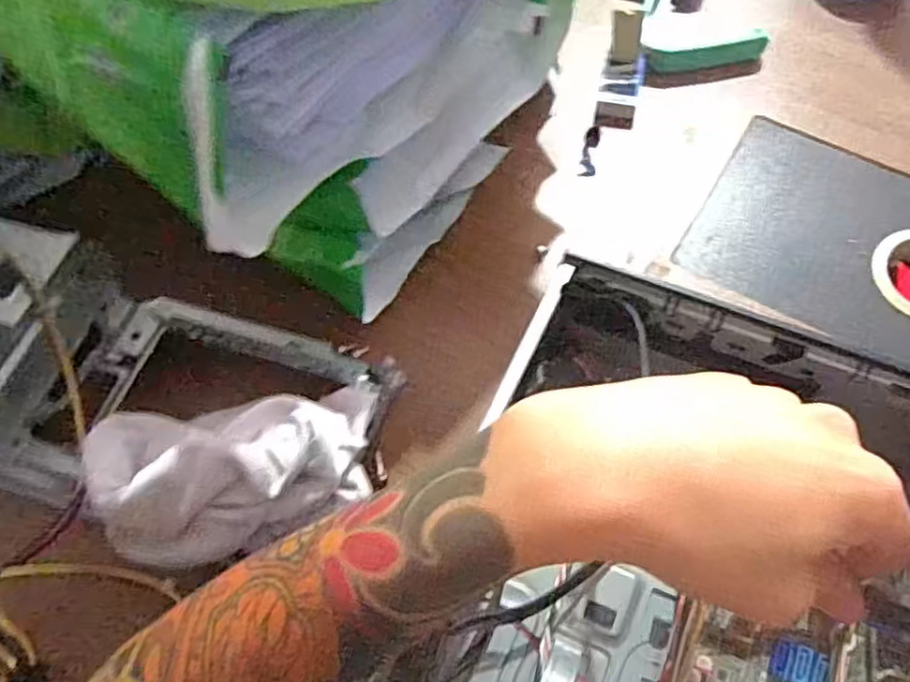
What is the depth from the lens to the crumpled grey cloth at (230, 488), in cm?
31.6
